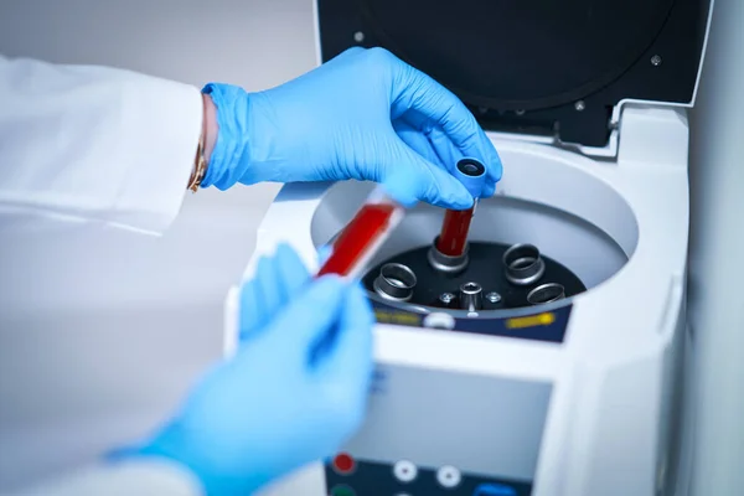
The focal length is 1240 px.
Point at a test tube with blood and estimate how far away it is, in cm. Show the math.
Pixel: (458, 221)
Edges: (444, 270), (475, 160)
Size in the image = √((475 - 444)² + (270 - 160)²) = 114 px
True size ≈ 6.8 cm
Distance = focal length · true size / size in the image = 1240 · 6.8 / 114 = 74.0 cm
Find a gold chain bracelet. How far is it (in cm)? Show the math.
Pixel: (199, 168)
Edges: (195, 191), (202, 138)
Size in the image = √((202 - 195)² + (191 - 138)²) = 53 px
True size ≈ 3.0 cm
Distance = focal length · true size / size in the image = 1240 · 3.0 / 53 = 70.2 cm
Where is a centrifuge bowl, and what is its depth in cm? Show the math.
Pixel: (517, 213)
Edges: (316, 211), (634, 216)
Size in the image = √((634 - 316)² + (216 - 211)²) = 318 px
True size ≈ 19.0 cm
Distance = focal length · true size / size in the image = 1240 · 19.0 / 318 = 74.1 cm
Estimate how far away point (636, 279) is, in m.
0.619
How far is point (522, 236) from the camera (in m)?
0.775
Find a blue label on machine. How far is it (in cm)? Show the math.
Pixel: (486, 324)
Edges: (375, 314), (566, 326)
Size in the image = √((566 - 375)² + (326 - 314)²) = 191 px
True size ≈ 9.3 cm
Distance = focal length · true size / size in the image = 1240 · 9.3 / 191 = 60.4 cm
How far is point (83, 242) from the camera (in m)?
0.897
